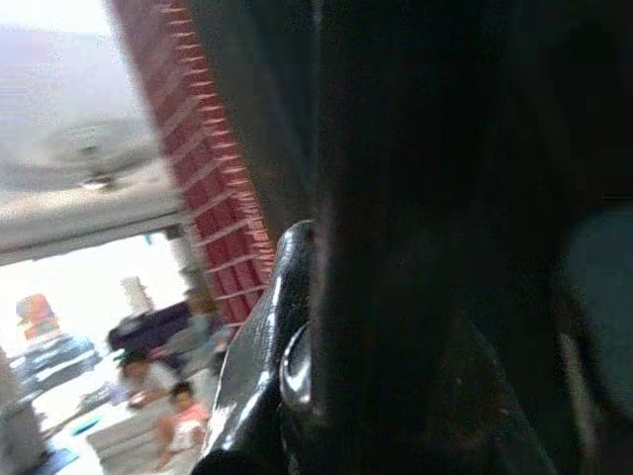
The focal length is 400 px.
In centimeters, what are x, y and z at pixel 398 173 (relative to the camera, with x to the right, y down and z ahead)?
(1.0, -0.8, 5.1)

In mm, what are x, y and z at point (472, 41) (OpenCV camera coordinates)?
(18, -23, 47)

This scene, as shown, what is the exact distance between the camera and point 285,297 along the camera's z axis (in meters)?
0.072

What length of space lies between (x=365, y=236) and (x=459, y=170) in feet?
0.048

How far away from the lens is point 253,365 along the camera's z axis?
0.063 metres

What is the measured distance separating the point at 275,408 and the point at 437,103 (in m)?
0.048

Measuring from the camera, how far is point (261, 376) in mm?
61

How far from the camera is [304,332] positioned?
61 millimetres

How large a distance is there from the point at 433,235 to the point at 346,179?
0.014 meters

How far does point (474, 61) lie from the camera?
48 mm

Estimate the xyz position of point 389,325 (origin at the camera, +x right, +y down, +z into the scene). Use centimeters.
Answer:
(1.0, 1.2, 5.6)

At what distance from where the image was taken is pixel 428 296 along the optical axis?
55 millimetres

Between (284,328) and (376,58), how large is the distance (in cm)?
4.2

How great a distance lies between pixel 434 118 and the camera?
0.049m

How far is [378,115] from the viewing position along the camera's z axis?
0.050 meters

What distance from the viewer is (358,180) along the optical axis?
0.052m

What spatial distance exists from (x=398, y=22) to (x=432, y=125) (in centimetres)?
1.3
